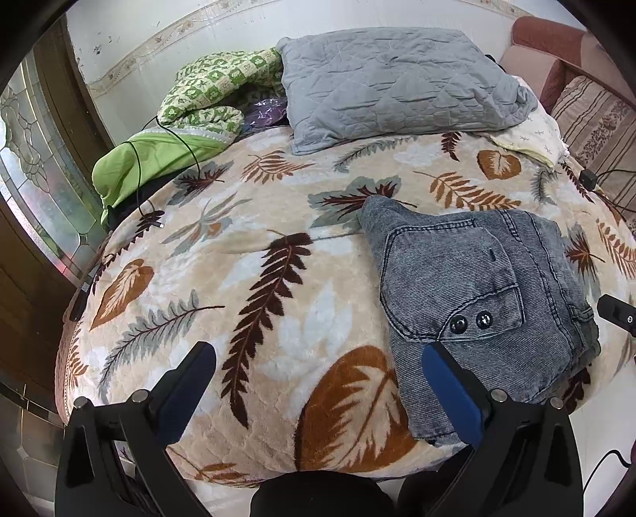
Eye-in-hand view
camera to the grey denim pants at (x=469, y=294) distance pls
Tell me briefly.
Somewhere near 16.6cm.
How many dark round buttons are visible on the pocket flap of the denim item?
There are two dark round buttons on the pocket flap.
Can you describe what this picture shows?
Two black grippers are held over a bed with a leaf-print cover, on which lie a folded denim garment, a grey quilted pillow and some bundled green fabric.
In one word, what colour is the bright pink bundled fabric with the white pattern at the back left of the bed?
Green
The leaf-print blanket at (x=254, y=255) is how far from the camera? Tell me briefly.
Somewhere near 30.0cm.
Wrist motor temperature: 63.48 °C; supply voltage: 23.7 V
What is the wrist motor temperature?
The wrist motor temperature is 63.48 °C.
